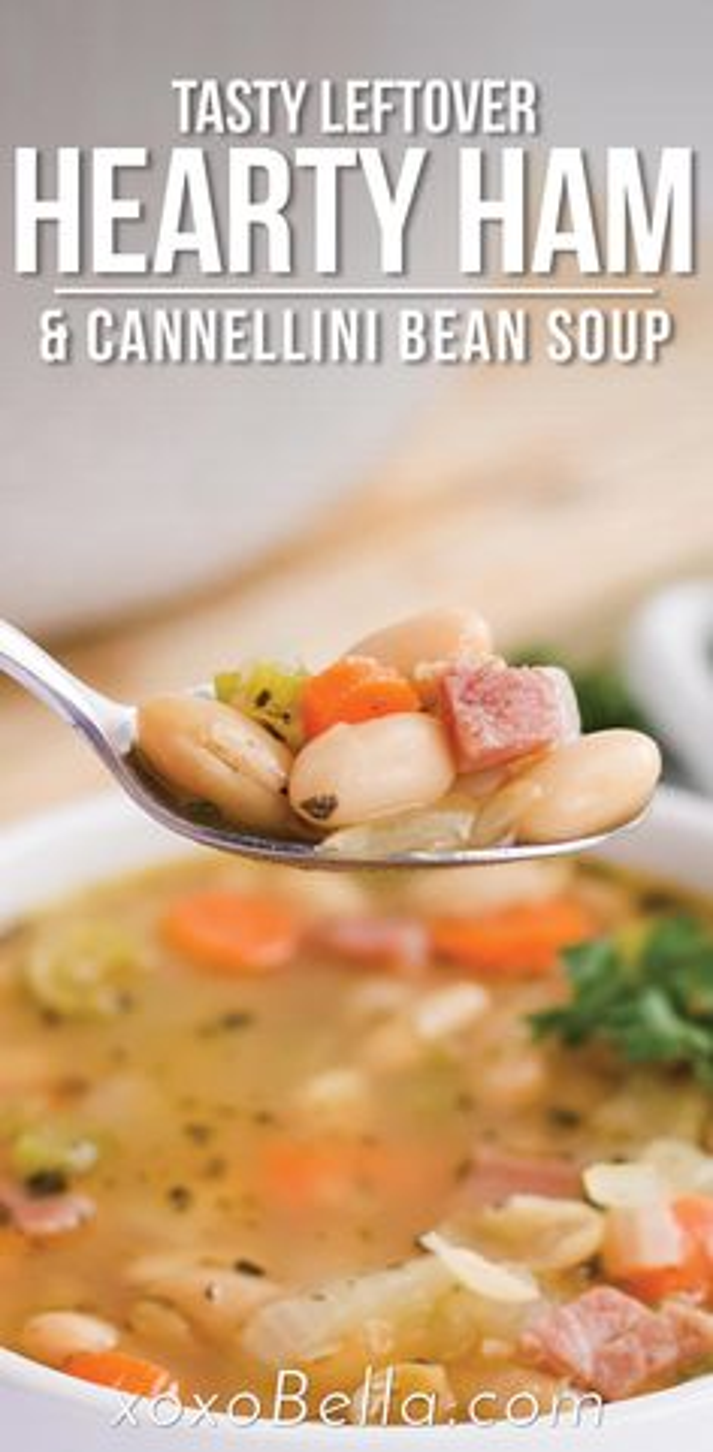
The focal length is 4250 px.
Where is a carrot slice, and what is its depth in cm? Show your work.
Location: (512, 937)
Edge pixels: (433, 949), (593, 925)
Span in the image = √((593 - 433)² + (949 - 925)²) = 162 px
True span ≈ 2.3 cm
Distance from the camera = focal length × true span / span in the image = 4250 × 2.3 / 162 = 60.3 cm
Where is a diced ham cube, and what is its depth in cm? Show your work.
Location: (506, 713)
Edge pixels: (445, 716), (578, 710)
Span in the image = √((578 - 445)² + (716 - 710)²) = 133 px
True span ≈ 1.5 cm
Distance from the camera = focal length × true span / span in the image = 4250 × 1.5 / 133 = 47.9 cm
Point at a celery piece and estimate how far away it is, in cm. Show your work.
Location: (83, 970)
Edge pixels: (25, 979), (137, 961)
Span in the image = √((137 - 25)² + (979 - 961)²) = 113 px
True span ≈ 1.5 cm
Distance from the camera = focal length × true span / span in the image = 4250 × 1.5 / 113 = 56.4 cm
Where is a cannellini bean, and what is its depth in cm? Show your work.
Location: (373, 771)
Edge pixels: (291, 792), (448, 747)
Span in the image = √((448 - 291)² + (792 - 747)²) = 163 px
True span ≈ 1.9 cm
Distance from the camera = focal length × true span / span in the image = 4250 × 1.9 / 163 = 49.5 cm
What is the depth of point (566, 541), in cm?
73.5
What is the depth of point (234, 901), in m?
0.60
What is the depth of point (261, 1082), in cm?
56.0
